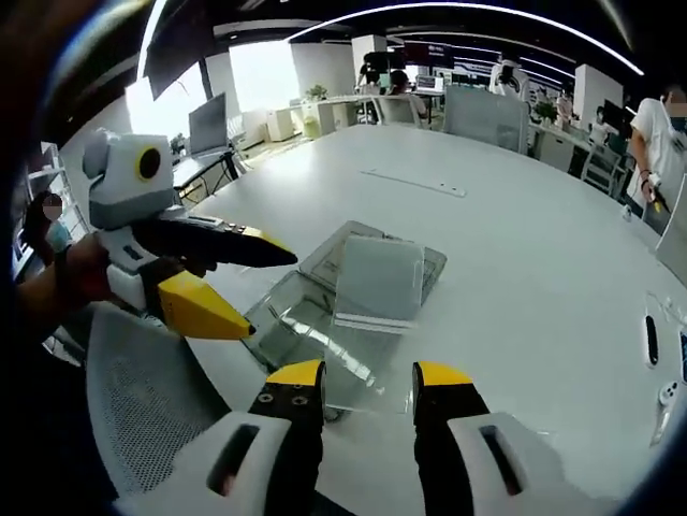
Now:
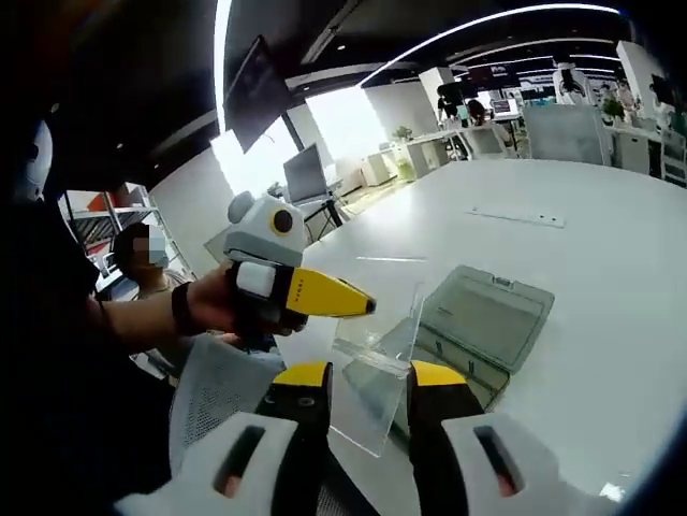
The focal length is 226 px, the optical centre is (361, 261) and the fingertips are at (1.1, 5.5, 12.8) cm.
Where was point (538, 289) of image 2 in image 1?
[430, 249]
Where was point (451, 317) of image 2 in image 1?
[337, 271]
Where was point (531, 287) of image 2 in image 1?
[423, 247]
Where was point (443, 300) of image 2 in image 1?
[330, 254]
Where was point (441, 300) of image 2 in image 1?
[327, 254]
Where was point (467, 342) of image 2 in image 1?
[356, 296]
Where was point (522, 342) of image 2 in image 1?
[413, 298]
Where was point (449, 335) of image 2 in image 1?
[336, 289]
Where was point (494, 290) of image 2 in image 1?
[383, 247]
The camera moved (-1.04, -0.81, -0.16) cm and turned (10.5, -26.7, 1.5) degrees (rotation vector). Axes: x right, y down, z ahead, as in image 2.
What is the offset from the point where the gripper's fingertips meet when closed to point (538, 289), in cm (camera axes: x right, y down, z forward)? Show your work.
Same point in image 1: (430, 249)
Lens distortion: too large to triangulate
Depth by eye ≈ 22.1 cm
Right of the camera ≈ 22.5 cm
Down from the camera ≈ 3.6 cm
Offset = (right, down, depth) − fingertips = (22.5, 3.6, 22.1) − (1.1, 5.5, 12.8) = (21.4, -1.9, 9.3) cm
Would closing now pinch that exact spot? no
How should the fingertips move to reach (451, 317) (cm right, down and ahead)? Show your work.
Same point in image 1: (337, 271)
Lens distortion: small
Without the rotation = (337, 271) rotated by (-10.5, 26.7, -1.5) degrees = (448, 315)
Parallax in x = 448 − 451 = -3 px, too small to triangulate
Depth by eye ≈ 27.7 cm
Right of the camera ≈ 11.9 cm
Down from the camera ≈ 7.5 cm
Offset = (right, down, depth) − fingertips = (11.9, 7.5, 27.7) − (1.1, 5.5, 12.8) = (10.8, 2.0, 14.9) cm
Would closing now pinch that exact spot? no
